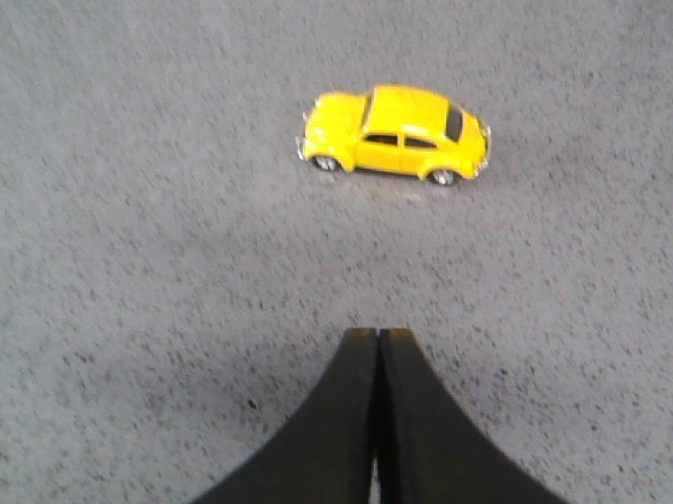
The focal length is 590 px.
1. Work out how far the yellow beetle at (393, 128) is from the camera's viewpoint. (Unit: cm) Tell me briefly.
About 32.5 centimeters from the camera.
2. How broad is the yellow beetle at (393, 128)? (Unit: cm) Answer in a sentence.
I'd estimate 4.8 centimeters.
3. How long is the yellow beetle at (393, 128) physically? (Unit: cm) Answer in a sentence.
It's 10.8 centimeters long.
